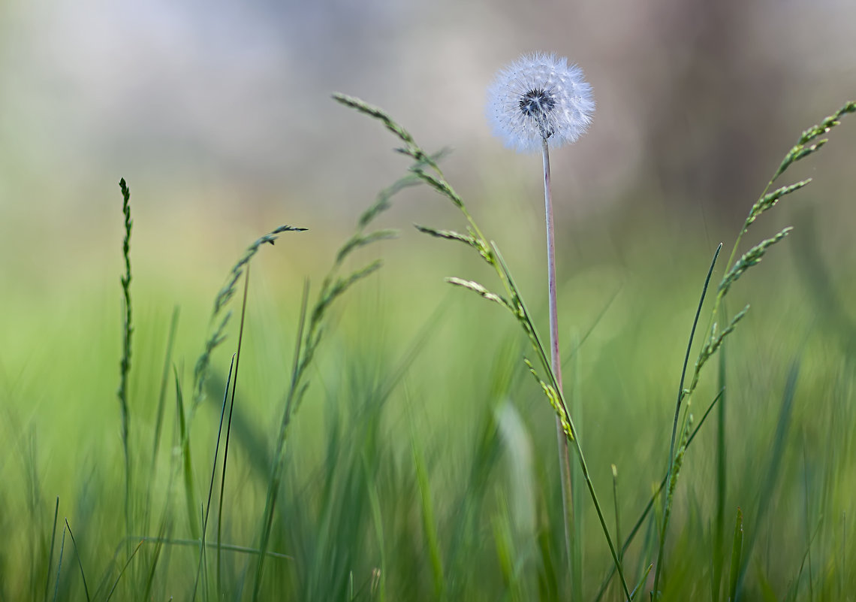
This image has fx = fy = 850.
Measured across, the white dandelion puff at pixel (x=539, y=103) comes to 5 cm.
